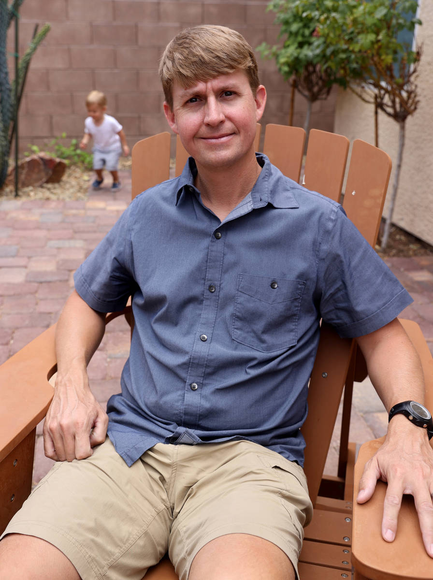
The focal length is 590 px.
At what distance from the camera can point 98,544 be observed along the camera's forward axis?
1.27 metres

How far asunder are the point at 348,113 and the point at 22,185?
3952 millimetres

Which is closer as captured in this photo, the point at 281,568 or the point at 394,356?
the point at 281,568

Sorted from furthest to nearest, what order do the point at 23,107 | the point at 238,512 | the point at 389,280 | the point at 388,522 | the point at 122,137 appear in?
the point at 23,107 > the point at 122,137 > the point at 389,280 > the point at 238,512 > the point at 388,522

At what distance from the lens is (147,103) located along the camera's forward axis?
334 inches

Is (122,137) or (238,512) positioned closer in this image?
(238,512)

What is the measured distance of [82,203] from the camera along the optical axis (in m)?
6.38

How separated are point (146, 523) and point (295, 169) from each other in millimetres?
1262

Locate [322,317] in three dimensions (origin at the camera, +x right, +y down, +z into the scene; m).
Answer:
(0.28, 0.07, 1.60)

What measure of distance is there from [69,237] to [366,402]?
322 centimetres

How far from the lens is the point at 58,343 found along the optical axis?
1.67m

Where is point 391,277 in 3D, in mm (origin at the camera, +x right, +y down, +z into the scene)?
(446, -33, 1520)

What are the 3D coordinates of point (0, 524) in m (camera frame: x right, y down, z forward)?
(-0.50, 0.55, 1.39)

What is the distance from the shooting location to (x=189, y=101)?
158 centimetres

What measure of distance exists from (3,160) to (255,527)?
6.21m

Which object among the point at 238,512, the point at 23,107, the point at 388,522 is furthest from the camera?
the point at 23,107

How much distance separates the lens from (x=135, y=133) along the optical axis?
8.63 metres

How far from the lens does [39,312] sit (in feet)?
12.2

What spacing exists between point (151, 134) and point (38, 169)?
2.13 m

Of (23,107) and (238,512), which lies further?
(23,107)

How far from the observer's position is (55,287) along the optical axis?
413 cm

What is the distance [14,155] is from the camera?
27.9 feet

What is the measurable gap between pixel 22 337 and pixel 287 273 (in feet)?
7.50
